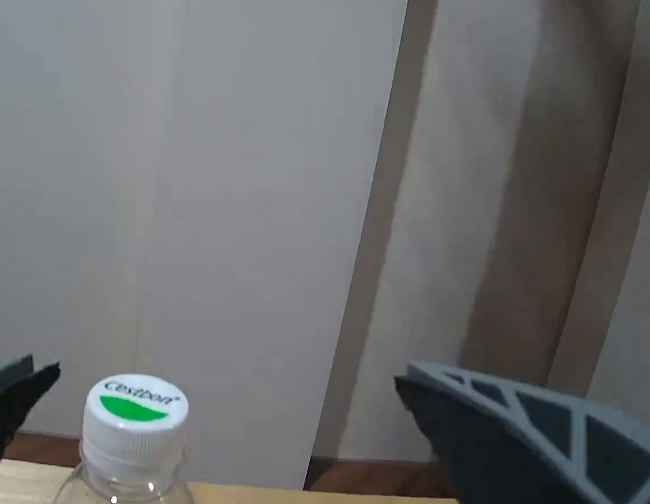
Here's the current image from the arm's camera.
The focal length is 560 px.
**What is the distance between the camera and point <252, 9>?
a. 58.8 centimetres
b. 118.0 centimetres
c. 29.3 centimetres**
b. 118.0 centimetres

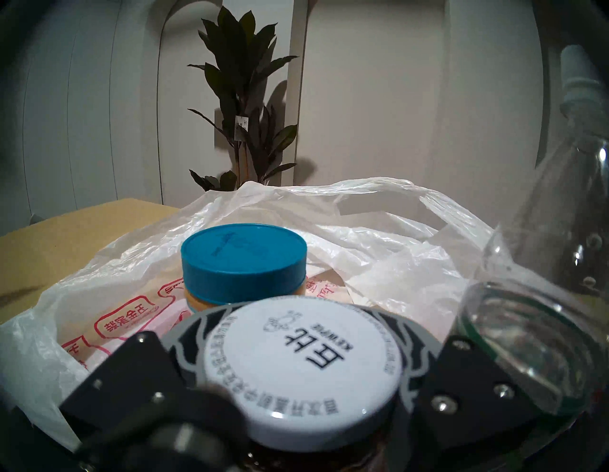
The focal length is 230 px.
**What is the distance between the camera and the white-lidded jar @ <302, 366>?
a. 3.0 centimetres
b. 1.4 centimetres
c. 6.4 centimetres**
c. 6.4 centimetres

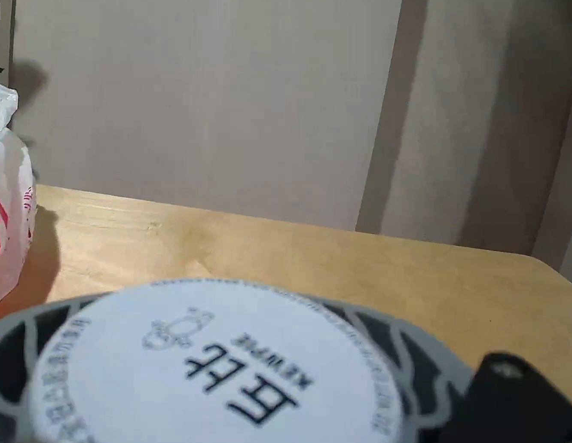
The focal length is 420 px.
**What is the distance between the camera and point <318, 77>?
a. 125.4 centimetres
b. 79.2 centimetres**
a. 125.4 centimetres

